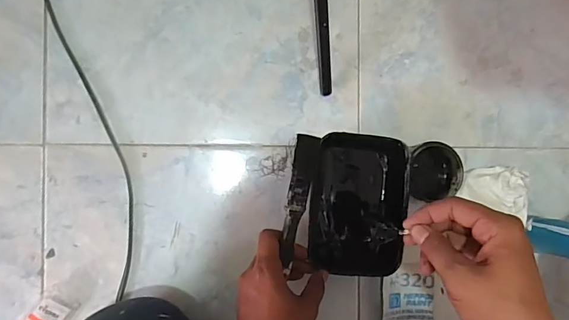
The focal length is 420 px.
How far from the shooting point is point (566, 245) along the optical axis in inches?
18.72

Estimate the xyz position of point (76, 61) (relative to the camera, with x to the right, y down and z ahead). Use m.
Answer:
(-0.255, -0.121, 0.548)

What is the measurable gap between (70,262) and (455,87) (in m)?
0.55

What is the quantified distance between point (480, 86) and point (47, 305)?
2.038 feet

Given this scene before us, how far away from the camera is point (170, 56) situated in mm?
553

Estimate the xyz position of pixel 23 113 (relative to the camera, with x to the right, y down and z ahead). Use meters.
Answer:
(-0.310, -0.055, 0.536)

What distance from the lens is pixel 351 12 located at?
1.868 feet

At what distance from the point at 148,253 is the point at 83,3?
1.051ft

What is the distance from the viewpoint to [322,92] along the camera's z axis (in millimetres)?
555

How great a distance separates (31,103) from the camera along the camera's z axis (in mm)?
538

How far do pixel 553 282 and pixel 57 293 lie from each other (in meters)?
0.68

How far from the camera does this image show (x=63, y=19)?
550mm

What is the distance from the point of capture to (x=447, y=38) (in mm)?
575

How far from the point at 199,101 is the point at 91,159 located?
5.90 inches

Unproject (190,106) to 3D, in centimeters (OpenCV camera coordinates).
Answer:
(-11.8, -6.8, 55.3)

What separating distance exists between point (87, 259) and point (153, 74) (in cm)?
24.3

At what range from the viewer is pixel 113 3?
55.2 cm

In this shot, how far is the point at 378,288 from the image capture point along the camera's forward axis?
552 mm
